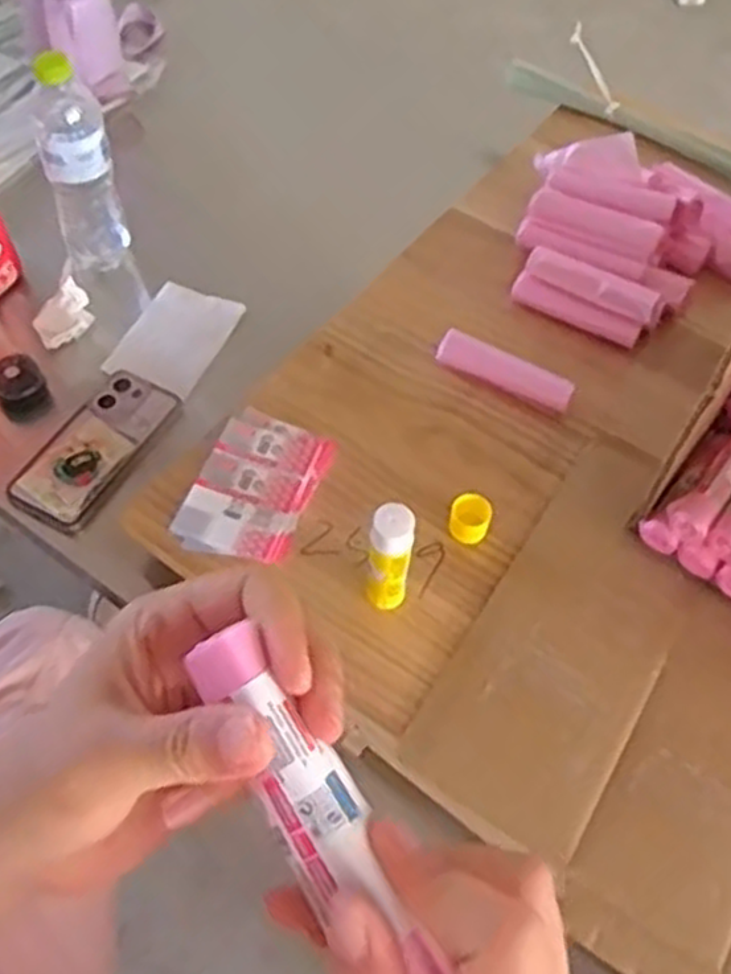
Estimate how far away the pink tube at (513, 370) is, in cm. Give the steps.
Opposite edges: (438, 343), (569, 402)
True size ≈ 12.7 cm
Apparent size = √((569 − 438)² + (402 − 343)²) = 144 px
Focal length ≈ 930 px
Distance from the camera = focal length × true size / apparent size = 930 × 12.7 / 144 = 82.0 cm
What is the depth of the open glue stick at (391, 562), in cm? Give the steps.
Opposite edges: (396, 502), (381, 610)
True size ≈ 7.8 cm
Apparent size = √((396 − 381)² + (610 − 502)²) = 109 px
Distance from the camera = focal length × true size / apparent size = 930 × 7.8 / 109 = 66.6 cm
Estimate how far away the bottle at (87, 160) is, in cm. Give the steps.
Opposite edges: (51, 50), (102, 272)
True size ≈ 21.6 cm
Apparent size = √((102 − 51)² + (272 − 50)²) = 228 px
Distance from the camera = focal length × true size / apparent size = 930 × 21.6 / 228 = 88.1 cm
